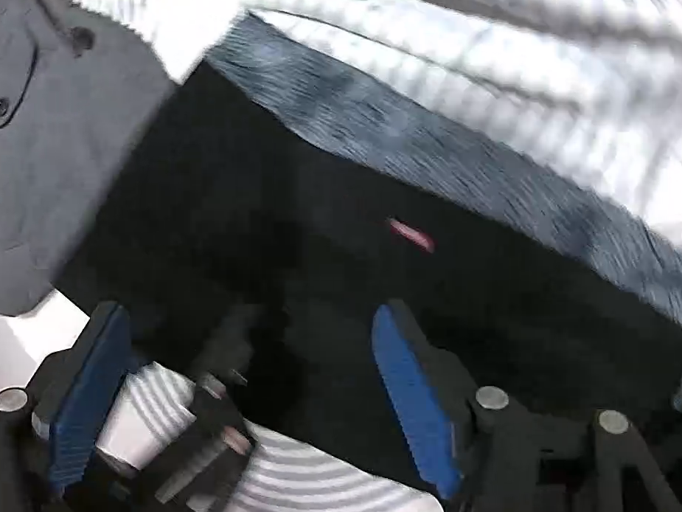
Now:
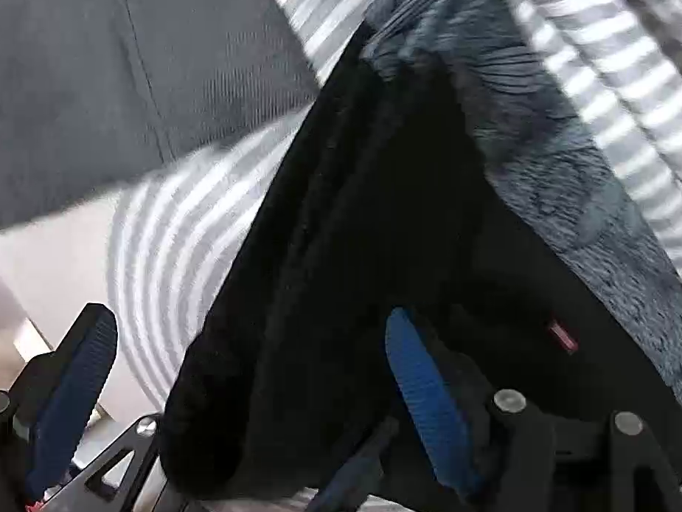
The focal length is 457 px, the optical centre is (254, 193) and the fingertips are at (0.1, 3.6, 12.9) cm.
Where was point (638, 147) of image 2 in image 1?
[408, 67]
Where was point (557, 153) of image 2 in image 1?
[350, 103]
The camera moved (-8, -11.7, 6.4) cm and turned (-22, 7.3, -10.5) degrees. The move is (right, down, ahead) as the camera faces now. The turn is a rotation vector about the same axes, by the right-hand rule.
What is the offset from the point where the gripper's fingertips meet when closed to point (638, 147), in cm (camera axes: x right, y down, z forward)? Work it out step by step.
Same point in image 1: (408, 67)
Lens distortion: large, but it has little effect on this depth
Corrected for the turn = (408, 67) rotated by (22, -7.3, 10.5) degrees = (409, -112)
Parallax in y = -112 − 147 = -259 px
Pixels from centre = -112 − 193 = -305 px
Depth = (focal length × move down − pixels from centre × move ahead) ÷ parallax = (457 × (-11.7) − (-305) × 6.4) ÷ (-259) = (-5346.9 − (-1952)) ÷ (-259) = -3394.9 ÷ (-259) = 13.1 cm
Right of the camera ≈ 15.1 cm
Down from the camera ≈ -1.8 cm
Offset = (right, down, depth) − fingertips = (15.1, -1.8, 13.1) − (0.1, 3.6, 12.9) = (15.0, -5.4, 0.2) cm
If I closed now, would that point be between the fingertips? no
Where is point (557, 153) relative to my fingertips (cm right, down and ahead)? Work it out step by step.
Same point in image 1: (350, 103)
Lens distortion: large, but it has little effect on this depth
Corrected for the turn = (350, 103) rotated by (22, -7.3, 10.5) degrees = (335, -82)
Parallax in y = -82 − 153 = -235 px
Pixels from centre = -82 − 193 = -275 px
Depth = (focal length × move down − pixels from centre × move ahead) ÷ parallax = (457 × (-11.7) − (-275) × 6.4) ÷ (-235) = (-5346.9 − (-1760)) ÷ (-235) = -3586.9 ÷ (-235) = 15.3 cm
Right of the camera ≈ 12.1 cm
Down from the camera ≈ -1.6 cm
Offset = (right, down, depth) − fingertips = (12.1, -1.6, 15.3) − (0.1, 3.6, 12.9) = (12.0, -5.2, 2.4) cm
If I closed now, would that point be between the fingertips? no
